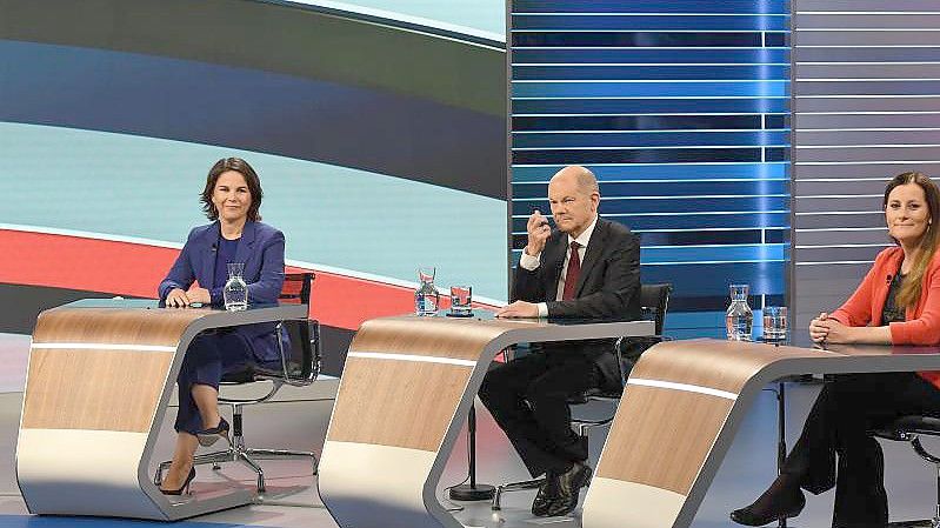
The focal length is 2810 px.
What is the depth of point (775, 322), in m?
8.283
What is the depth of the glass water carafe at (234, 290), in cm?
1004.6
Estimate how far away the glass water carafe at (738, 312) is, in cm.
853.8
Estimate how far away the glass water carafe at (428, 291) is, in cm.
999.7
